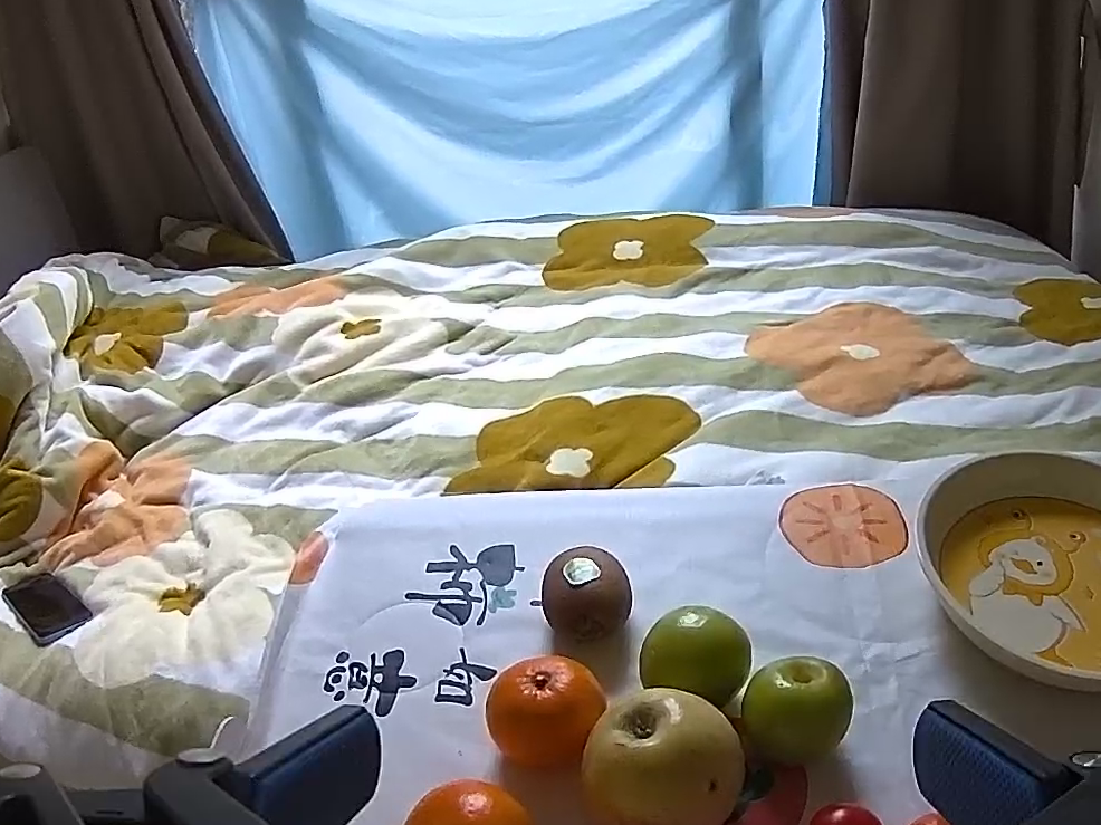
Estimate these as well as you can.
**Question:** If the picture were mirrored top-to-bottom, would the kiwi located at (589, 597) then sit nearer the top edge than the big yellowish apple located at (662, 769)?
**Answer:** no

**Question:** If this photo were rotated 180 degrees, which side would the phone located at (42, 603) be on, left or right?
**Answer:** right

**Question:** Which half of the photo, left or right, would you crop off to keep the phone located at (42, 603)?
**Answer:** right

